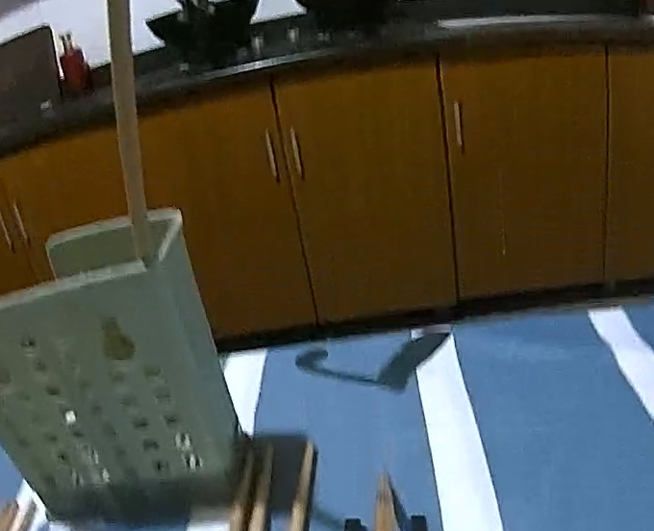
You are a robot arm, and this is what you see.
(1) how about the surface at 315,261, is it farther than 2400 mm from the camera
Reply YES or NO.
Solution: NO.
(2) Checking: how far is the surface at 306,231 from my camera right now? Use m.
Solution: I'd say 1.496 m.
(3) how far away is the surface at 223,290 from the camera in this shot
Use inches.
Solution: It's roughly 62.0 in from the lens.
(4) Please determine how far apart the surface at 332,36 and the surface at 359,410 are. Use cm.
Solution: Estimated: 134.5 cm.
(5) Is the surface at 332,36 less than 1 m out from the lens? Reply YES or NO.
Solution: NO.
